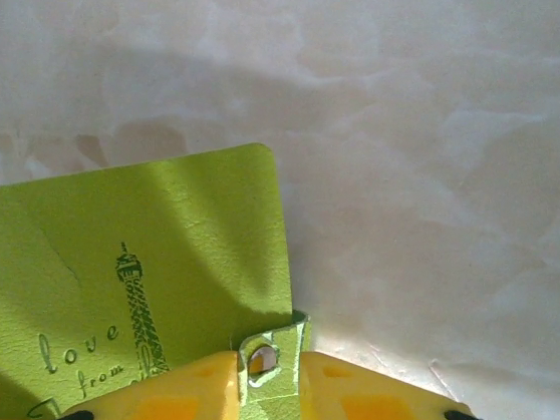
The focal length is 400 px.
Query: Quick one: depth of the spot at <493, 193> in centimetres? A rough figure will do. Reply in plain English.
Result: Around 10 centimeters.
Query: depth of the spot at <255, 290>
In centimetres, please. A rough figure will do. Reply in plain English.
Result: Somewhere near 10 centimeters.
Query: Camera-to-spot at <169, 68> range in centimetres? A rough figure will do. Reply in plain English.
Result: 11 centimeters.
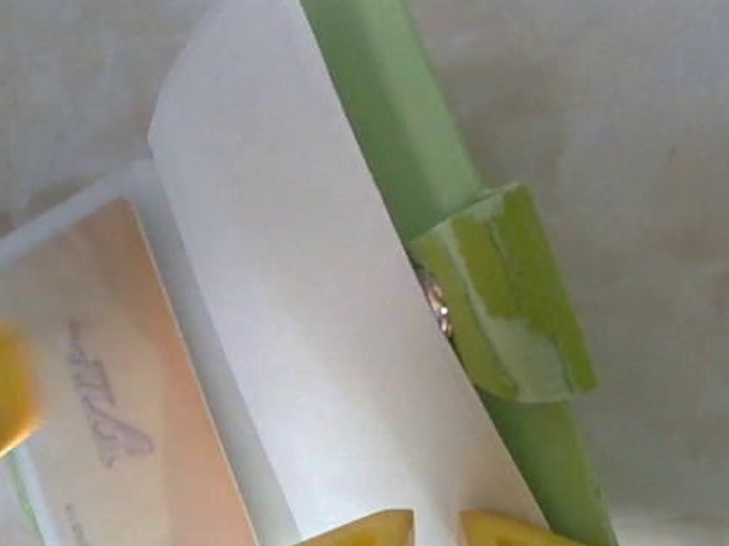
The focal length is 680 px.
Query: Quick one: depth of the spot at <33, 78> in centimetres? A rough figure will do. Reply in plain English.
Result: Around 17 centimeters.
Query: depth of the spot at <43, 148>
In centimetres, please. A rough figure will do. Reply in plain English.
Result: Somewhere near 17 centimeters.
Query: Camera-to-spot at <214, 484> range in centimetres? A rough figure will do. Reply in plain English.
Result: 14 centimeters.
